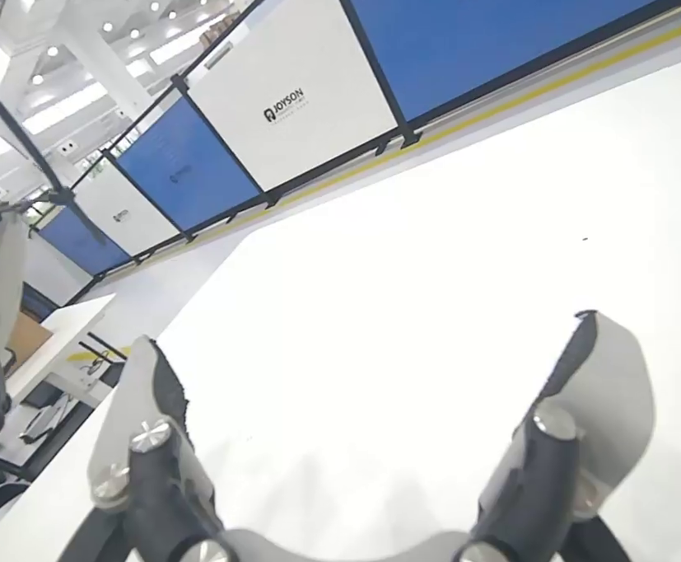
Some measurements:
**Question:** For the spot at <100, 72> and the spot at <351, 119>, which is farther from the camera?
[A] the spot at <100, 72>
[B] the spot at <351, 119>
**Answer:** [A] the spot at <100, 72>

**Question:** Farther one, the spot at <16, 92> or the spot at <340, 154>?
[A] the spot at <16, 92>
[B] the spot at <340, 154>
**Answer:** [A] the spot at <16, 92>

**Question:** how far away is the spot at <190, 385> from the camera in this shot
[A] 0.77 m
[B] 0.40 m
**Answer:** [B] 0.40 m

**Question:** Which object has the greater depth, the spot at <291, 191> or the spot at <635, 483>?
[A] the spot at <635, 483>
[B] the spot at <291, 191>
**Answer:** [B] the spot at <291, 191>

